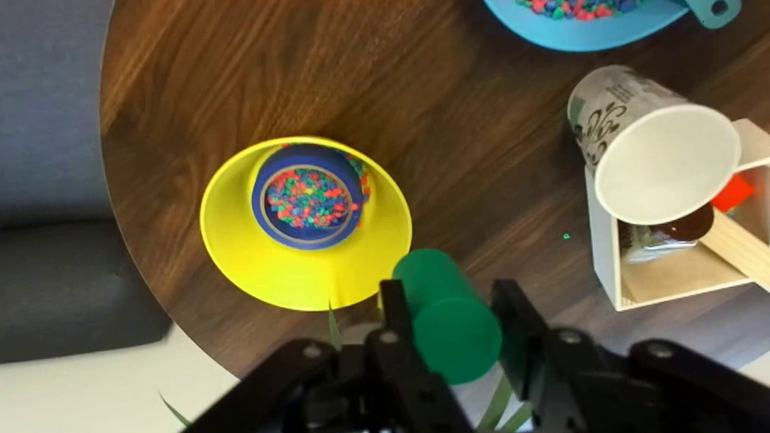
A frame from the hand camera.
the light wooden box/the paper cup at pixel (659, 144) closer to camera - The paper cup.
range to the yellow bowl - 50 cm.
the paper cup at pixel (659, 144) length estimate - 12 cm.
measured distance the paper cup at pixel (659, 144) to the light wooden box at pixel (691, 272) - 21 cm.
